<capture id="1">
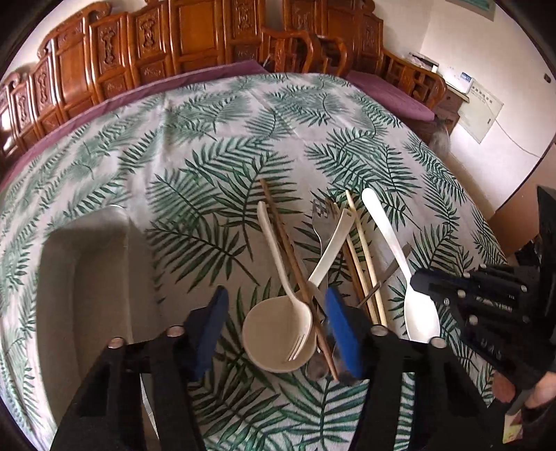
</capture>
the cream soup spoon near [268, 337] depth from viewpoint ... 13.4 cm
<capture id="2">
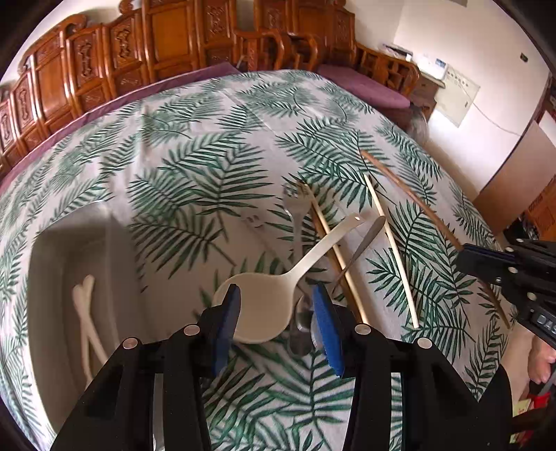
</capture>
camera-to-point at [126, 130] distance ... 28.9 cm
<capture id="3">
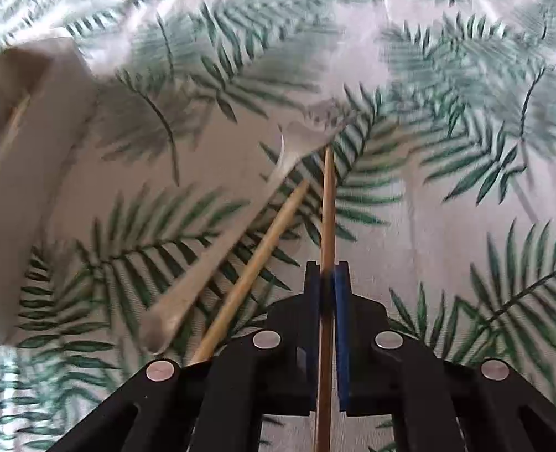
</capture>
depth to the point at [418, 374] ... 6.8 cm
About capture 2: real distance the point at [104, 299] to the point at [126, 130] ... 31.6 cm
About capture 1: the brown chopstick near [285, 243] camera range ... 19.6 cm
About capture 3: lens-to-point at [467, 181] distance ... 16.9 cm
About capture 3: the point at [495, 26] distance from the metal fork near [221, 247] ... 30.0 cm
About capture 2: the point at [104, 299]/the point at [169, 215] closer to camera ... The point at [104, 299]
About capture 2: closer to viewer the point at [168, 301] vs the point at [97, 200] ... The point at [168, 301]
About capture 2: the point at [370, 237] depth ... 20.7 cm
